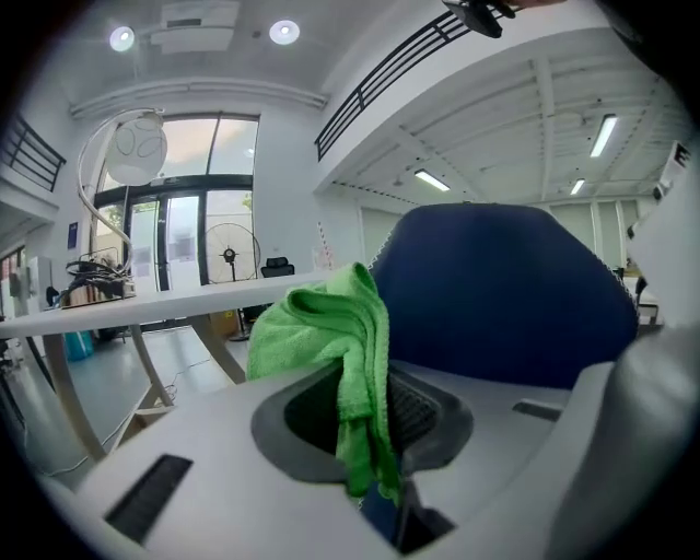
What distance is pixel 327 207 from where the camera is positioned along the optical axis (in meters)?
3.37

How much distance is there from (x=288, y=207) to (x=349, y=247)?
1.56 metres

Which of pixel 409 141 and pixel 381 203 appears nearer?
pixel 409 141

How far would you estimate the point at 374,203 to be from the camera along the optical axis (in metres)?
4.13

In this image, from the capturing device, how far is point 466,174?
2.90 meters

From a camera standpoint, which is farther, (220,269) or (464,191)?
(464,191)

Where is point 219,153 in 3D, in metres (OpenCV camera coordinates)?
(-2.637, -2.491, 2.238)

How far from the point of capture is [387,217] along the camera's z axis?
178.85 inches

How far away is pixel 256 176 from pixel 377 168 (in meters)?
2.33

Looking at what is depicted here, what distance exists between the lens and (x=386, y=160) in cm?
255.3

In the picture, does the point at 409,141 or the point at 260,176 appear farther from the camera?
the point at 260,176

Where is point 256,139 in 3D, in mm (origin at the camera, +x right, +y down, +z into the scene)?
(-1975, -2873, 2480)

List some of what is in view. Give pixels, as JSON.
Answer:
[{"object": "cloth", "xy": [335, 335]}]

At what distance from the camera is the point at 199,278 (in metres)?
2.26

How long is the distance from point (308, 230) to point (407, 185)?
2.60 m

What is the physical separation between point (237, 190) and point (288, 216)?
1.14m

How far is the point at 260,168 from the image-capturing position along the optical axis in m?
2.58

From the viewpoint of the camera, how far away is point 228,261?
5.670 feet
